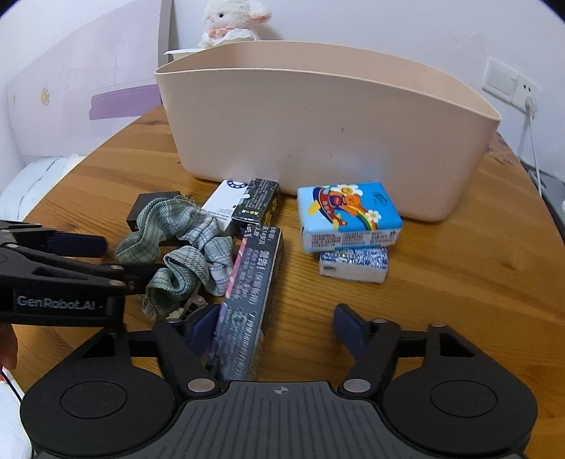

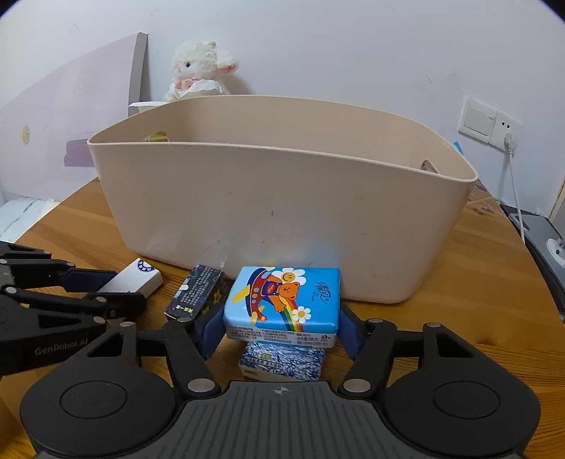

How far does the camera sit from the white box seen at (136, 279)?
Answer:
18.7 centimetres.
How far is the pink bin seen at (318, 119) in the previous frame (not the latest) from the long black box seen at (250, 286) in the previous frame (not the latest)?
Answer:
11.7 centimetres.
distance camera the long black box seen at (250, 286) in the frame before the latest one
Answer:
15.4 centimetres.
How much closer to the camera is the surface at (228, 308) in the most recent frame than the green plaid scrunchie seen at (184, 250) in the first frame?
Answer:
2.2 centimetres.
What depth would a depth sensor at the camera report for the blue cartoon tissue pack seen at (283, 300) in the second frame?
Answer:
13.3 centimetres.
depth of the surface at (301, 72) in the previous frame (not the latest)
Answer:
13.6 centimetres.
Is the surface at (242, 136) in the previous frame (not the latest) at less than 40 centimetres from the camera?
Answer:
Yes.
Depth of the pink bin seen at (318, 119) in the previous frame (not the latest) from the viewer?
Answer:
16.2 centimetres.
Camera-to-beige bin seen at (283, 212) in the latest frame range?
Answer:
14.4 centimetres.
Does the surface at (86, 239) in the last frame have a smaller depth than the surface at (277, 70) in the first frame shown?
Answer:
No.
